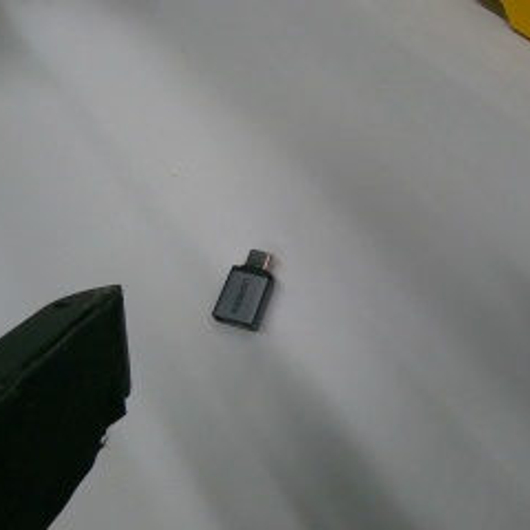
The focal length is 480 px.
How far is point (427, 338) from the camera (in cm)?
14.8
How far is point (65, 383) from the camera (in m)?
0.067
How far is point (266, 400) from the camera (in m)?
0.143
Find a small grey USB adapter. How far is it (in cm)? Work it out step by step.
Pixel: (239, 303)
Endpoints: (225, 281), (267, 295)
Size in pixels = sqrt((267 - 225)**2 + (295 - 281)**2) = 44 px
Physical size ~ 1.5 cm
Depth = focal length * physical size / size in pixels = 480 * 1.5 / 44 = 16.4 cm
